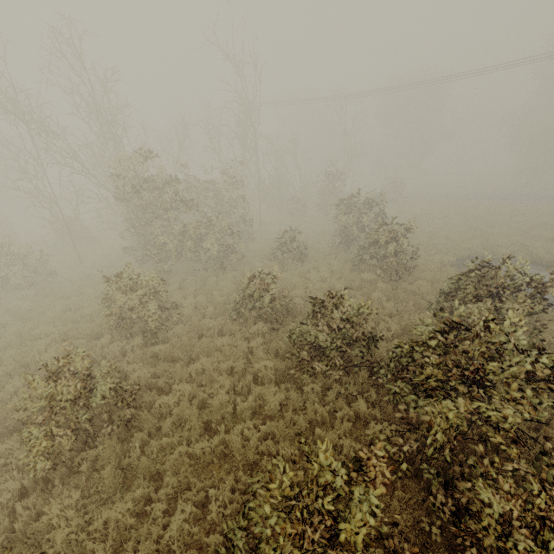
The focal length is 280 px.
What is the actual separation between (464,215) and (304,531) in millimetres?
26850

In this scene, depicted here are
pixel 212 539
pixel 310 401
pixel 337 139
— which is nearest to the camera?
pixel 212 539

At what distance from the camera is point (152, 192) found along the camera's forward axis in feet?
41.3

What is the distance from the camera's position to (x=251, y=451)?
567 centimetres

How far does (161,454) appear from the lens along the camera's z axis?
601 centimetres

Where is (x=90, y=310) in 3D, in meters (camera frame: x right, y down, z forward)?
(-7.56, 1.35, 11.23)

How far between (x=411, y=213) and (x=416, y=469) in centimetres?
2621

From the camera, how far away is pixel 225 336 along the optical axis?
9.57 meters

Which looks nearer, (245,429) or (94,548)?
(94,548)

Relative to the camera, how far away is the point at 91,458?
574 cm

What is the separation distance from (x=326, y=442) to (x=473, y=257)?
1628 centimetres

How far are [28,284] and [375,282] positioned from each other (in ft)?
57.2

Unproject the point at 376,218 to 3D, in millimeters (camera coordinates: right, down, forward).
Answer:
(6122, -3609, 17109)

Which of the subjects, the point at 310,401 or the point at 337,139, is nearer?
the point at 310,401

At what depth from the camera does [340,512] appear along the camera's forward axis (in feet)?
13.9

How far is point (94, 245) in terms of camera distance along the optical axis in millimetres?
21750

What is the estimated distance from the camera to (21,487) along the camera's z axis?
17.7ft

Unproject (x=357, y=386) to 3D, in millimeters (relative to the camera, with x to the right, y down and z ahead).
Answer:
(2075, 2807, 7102)

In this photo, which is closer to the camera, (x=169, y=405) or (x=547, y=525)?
(x=547, y=525)

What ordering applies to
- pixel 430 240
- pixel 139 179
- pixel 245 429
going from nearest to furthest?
pixel 245 429, pixel 139 179, pixel 430 240

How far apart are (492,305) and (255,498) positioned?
7323mm

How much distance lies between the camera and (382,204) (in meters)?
15.8
